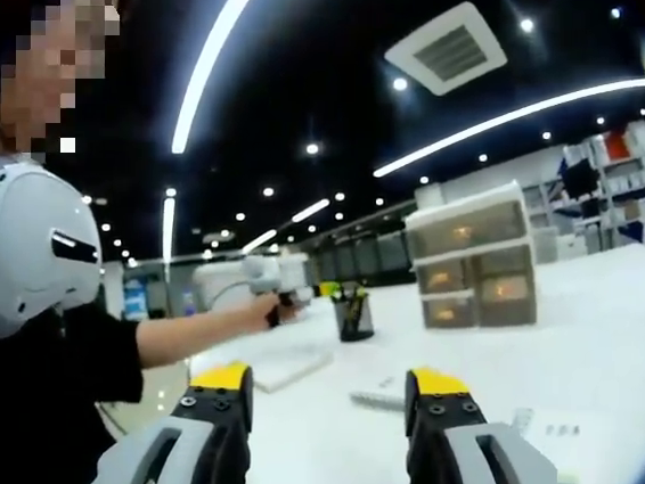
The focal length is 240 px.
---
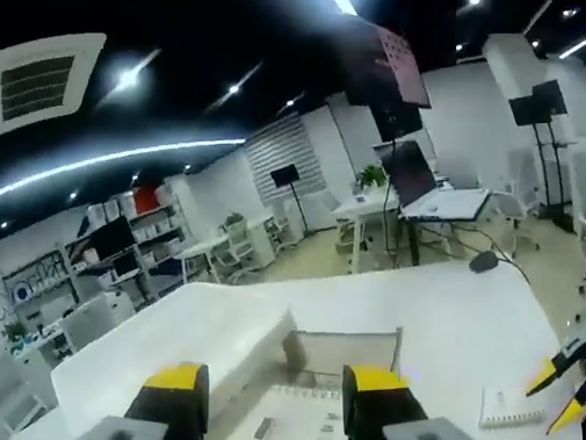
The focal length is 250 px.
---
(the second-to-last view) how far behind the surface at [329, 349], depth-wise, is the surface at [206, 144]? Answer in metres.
Something like 2.25 meters.
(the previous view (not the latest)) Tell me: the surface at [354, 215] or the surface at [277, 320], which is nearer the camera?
Should be the surface at [277, 320].
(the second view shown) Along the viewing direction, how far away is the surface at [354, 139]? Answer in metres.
I'd say 4.59 meters.
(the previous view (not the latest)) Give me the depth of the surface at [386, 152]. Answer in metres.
Close to 3.84 meters.
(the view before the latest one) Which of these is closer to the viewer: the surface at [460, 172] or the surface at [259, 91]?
The surface at [259, 91] is closer.
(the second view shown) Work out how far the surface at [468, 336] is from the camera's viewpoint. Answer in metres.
Close to 0.33 meters.
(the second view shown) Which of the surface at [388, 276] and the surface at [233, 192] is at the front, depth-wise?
The surface at [388, 276] is closer.
